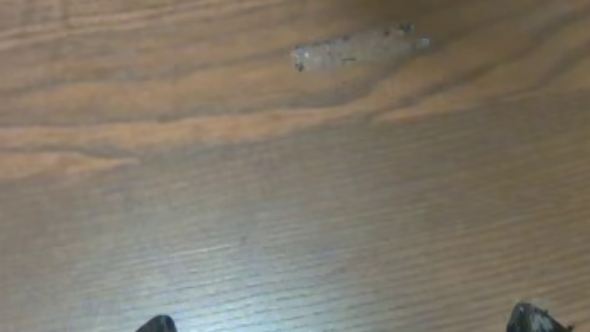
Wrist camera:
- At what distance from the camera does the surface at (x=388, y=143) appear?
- 12.4 in
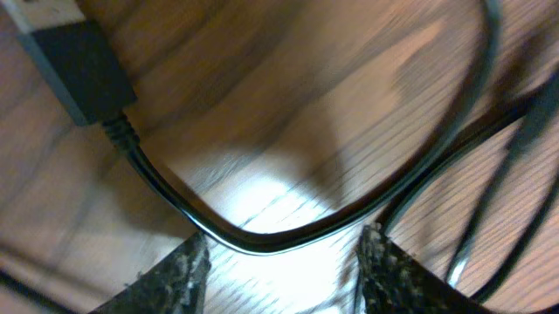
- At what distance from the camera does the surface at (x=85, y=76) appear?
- 2.6 in
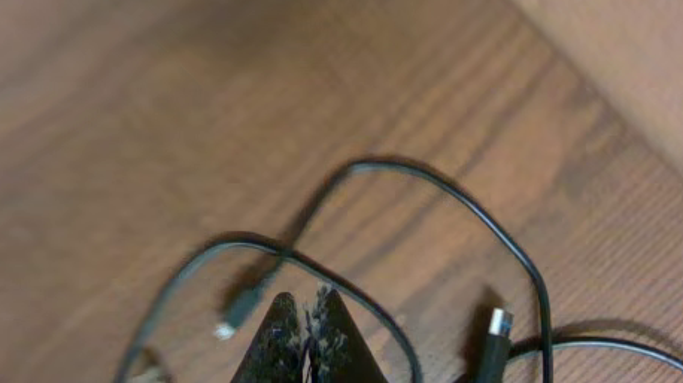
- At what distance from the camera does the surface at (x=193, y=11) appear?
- 9.7 in
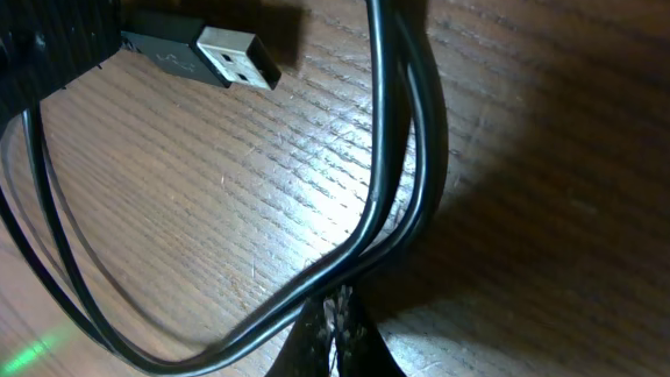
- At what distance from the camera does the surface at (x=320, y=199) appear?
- 3.5 in
